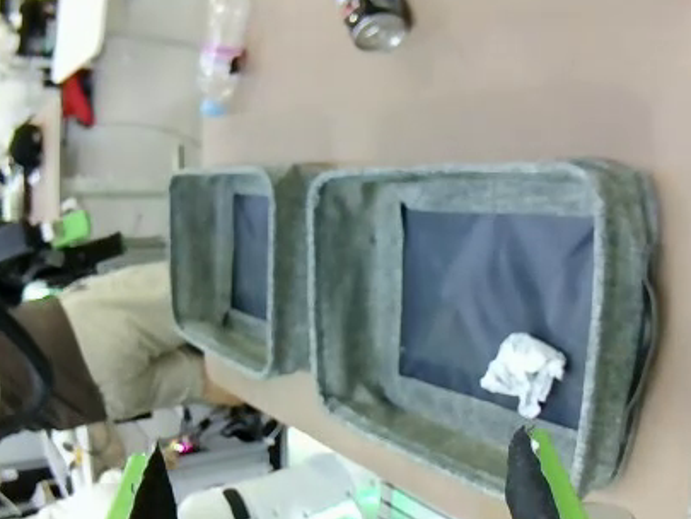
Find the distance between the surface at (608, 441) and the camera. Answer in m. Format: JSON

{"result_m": 0.368}

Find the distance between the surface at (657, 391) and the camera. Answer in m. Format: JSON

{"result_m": 0.379}

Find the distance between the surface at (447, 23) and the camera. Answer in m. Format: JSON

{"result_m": 0.522}

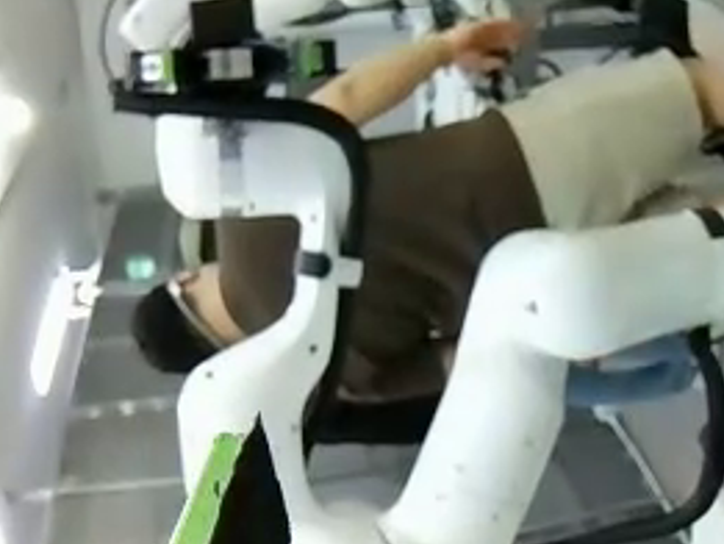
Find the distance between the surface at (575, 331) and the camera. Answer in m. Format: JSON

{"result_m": 0.858}

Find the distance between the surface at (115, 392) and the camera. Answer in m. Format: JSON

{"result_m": 4.574}

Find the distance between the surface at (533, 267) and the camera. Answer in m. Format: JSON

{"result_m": 0.869}

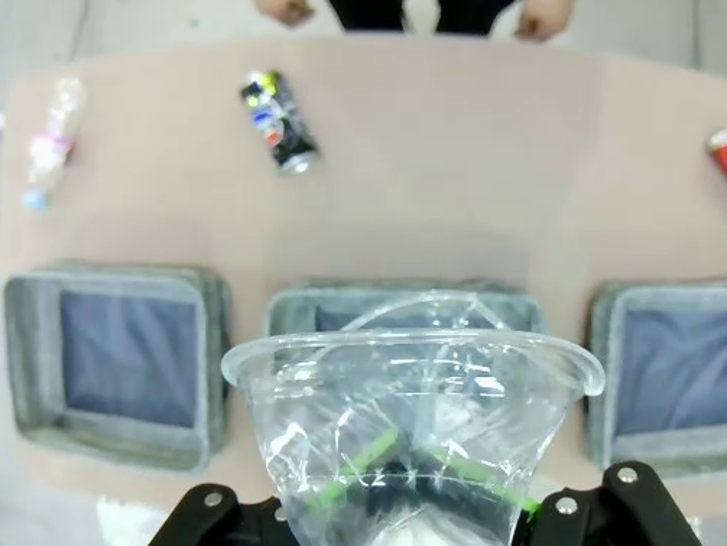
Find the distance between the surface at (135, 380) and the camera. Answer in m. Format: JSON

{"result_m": 0.622}

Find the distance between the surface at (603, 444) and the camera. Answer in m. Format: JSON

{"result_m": 0.524}

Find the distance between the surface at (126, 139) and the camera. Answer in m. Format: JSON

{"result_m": 0.610}

